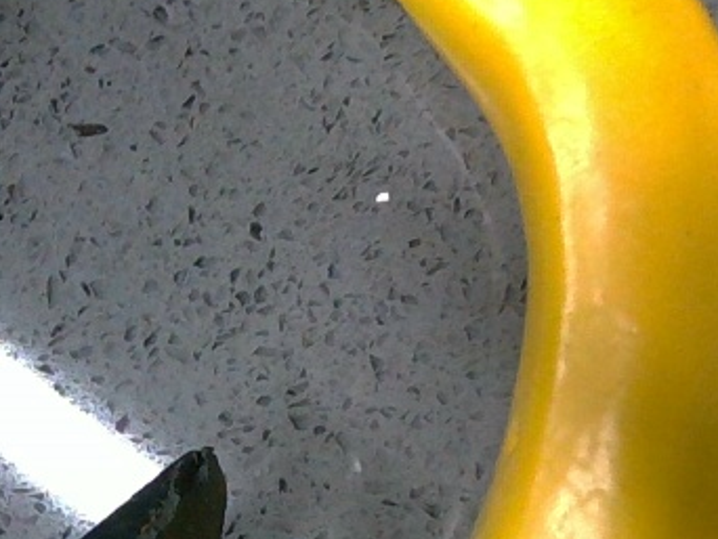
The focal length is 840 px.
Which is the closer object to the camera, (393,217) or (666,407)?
(666,407)

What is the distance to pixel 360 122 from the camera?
0.512 ft

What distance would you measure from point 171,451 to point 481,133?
7.9cm

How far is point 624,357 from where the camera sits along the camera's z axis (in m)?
0.109

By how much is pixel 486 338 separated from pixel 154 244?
6.1 centimetres

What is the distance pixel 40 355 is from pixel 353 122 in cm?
6.8

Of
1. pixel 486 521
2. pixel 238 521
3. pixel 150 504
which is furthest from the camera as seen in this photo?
pixel 238 521

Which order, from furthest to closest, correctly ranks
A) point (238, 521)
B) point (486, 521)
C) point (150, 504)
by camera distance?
point (238, 521) → point (486, 521) → point (150, 504)

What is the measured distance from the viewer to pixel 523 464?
0.366 ft

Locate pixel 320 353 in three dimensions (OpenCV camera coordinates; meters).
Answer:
(-0.006, 0.015, 0.148)

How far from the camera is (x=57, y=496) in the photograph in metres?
0.145

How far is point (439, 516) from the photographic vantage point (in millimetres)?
144

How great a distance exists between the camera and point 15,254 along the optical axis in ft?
0.505

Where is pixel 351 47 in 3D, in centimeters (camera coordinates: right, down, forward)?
(-0.1, -4.2, 15.9)

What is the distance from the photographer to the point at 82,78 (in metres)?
0.159

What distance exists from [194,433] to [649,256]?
0.267 ft

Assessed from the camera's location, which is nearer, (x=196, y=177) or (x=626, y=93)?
(x=626, y=93)

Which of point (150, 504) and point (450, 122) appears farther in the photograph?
point (450, 122)

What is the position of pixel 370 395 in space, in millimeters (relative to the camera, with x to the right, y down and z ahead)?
(2, 22, 146)

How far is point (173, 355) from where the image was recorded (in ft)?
0.489

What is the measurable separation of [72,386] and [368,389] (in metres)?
0.050

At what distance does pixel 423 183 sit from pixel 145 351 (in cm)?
5.7

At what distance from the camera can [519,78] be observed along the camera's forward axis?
0.122 meters
